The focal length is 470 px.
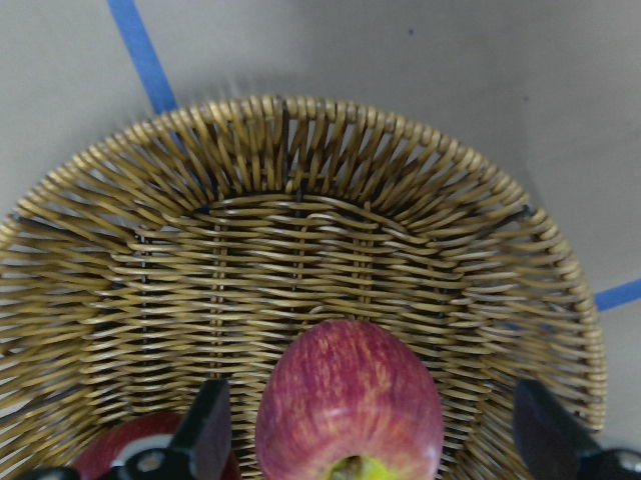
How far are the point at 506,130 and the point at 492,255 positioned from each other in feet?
0.175

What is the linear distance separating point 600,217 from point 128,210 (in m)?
0.203

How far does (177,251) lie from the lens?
19.7 centimetres

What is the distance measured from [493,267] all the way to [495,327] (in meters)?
0.033

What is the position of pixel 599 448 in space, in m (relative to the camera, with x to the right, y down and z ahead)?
(0.059, 0.045, 0.101)

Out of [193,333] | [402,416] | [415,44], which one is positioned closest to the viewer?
[402,416]

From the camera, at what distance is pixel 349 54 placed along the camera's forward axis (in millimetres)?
185

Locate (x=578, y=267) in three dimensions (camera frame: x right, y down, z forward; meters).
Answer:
(0.092, 0.010, 0.173)

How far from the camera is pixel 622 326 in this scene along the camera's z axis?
22.9 cm

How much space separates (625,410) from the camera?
9.56 inches

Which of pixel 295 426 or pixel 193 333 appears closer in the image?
pixel 295 426

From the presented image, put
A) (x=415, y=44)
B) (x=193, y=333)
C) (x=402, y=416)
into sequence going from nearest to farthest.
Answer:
(x=402, y=416), (x=415, y=44), (x=193, y=333)

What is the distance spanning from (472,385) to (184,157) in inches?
6.54

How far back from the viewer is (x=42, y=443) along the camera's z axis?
0.199 metres

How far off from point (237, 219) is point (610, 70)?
0.546 feet

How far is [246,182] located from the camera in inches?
7.31

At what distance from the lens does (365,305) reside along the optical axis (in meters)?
0.211

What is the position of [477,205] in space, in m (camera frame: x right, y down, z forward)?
(0.055, -0.013, 0.173)

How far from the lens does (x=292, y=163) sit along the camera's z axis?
0.599 ft

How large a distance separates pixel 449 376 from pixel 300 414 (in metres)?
0.090

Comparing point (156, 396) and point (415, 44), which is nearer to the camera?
point (415, 44)

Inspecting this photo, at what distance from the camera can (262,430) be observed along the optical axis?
177 mm

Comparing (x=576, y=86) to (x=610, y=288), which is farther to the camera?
(x=610, y=288)
